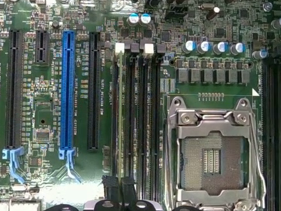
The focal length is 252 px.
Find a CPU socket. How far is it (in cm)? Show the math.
Position in the image: (212, 158)
Edges: (164, 159), (259, 162)
Apparent size = sqrt((259 - 164)**2 + (162 - 159)**2) = 95 px
Real size ~ 7.9 cm
Distance from the camera = focal length * real size / apparent size = 252 * 7.9 / 95 = 21.0 cm
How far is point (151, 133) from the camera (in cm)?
20.0
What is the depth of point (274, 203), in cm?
20.3
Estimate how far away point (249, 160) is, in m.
0.202
